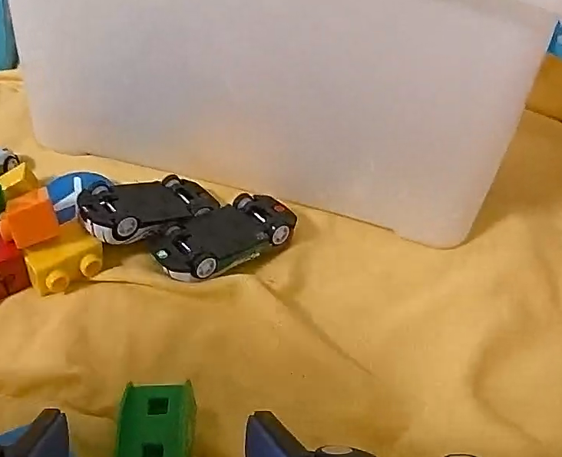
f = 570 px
Q1. How far is the white plastic bin located at (281, 81) from me, looking through this camera?
(a) 23.7 cm
(b) 50.6 cm
A1. a

Q2. State how much farther from the camera the yellow cloth located at (434, 357) is than the green block located at (154, 442).
(a) 5.8 cm
(b) 3.1 cm
(c) 10.8 cm
A2. a

Q3. Length of the straight line joining the white plastic bin located at (281, 81) and the spot at (218, 224)?
(a) 11.0 cm
(b) 6.7 cm
(c) 18.0 cm
A3. b

